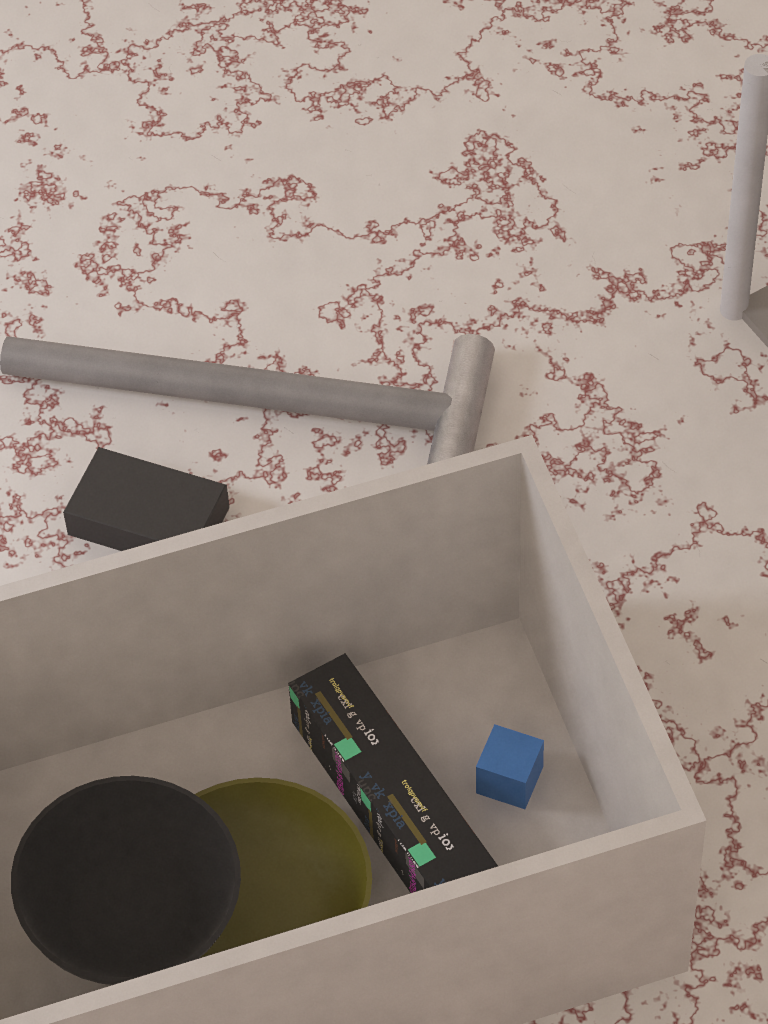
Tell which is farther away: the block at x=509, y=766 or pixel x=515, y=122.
Pixel x=515, y=122
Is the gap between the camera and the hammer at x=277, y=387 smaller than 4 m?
Yep
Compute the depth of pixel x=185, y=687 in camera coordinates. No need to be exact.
1.7 m
